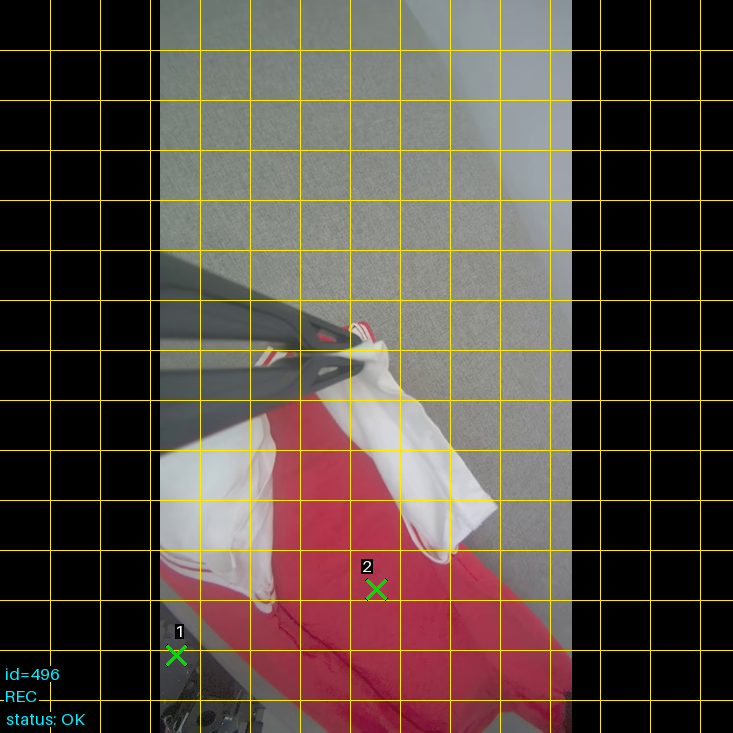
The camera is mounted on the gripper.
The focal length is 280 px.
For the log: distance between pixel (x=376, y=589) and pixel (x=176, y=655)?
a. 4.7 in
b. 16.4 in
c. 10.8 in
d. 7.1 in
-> b.
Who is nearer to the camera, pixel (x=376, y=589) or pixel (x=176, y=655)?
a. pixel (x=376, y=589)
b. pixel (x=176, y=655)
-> a.
